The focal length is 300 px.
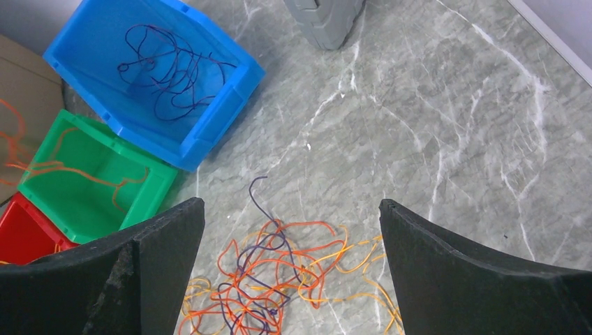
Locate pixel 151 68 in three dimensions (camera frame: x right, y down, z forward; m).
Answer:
(-0.234, -0.152, 0.469)

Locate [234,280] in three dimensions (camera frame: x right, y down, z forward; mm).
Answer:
(-77, 132, 348)

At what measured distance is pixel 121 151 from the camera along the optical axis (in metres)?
0.346

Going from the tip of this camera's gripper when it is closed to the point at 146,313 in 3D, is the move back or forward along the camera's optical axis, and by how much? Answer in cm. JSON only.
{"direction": "back", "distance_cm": 5.5}

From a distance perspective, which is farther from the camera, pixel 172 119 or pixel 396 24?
pixel 172 119

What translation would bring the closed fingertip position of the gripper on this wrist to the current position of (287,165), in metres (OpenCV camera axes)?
(-0.011, -0.020, 0.211)

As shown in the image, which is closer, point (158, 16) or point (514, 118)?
point (514, 118)

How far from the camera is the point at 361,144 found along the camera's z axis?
336mm

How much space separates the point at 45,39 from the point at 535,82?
2.477 ft

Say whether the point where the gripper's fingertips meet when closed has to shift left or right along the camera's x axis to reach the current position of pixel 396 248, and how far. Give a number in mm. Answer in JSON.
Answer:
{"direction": "right", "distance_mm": 44}

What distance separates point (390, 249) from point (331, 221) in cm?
19.9

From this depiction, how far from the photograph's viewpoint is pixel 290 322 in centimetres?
31.6

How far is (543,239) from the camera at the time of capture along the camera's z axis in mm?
261

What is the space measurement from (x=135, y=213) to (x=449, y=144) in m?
0.365

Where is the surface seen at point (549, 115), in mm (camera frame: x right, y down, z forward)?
(233, -48, 282)

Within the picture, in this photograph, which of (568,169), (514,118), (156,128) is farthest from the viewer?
(156,128)

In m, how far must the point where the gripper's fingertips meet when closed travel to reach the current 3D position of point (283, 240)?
0.201

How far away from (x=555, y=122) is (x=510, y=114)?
3.6 cm

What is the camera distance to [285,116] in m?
0.375

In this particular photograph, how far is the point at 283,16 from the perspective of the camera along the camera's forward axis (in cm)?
41.4

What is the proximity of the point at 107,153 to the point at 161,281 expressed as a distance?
437 mm

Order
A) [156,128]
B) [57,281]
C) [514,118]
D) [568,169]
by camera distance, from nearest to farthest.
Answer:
[57,281], [568,169], [514,118], [156,128]

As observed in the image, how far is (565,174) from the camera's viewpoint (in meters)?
0.267

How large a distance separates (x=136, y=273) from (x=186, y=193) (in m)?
0.327

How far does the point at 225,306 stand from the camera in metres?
0.344

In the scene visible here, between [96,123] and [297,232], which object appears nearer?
[297,232]

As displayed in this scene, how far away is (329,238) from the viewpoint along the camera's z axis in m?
0.323
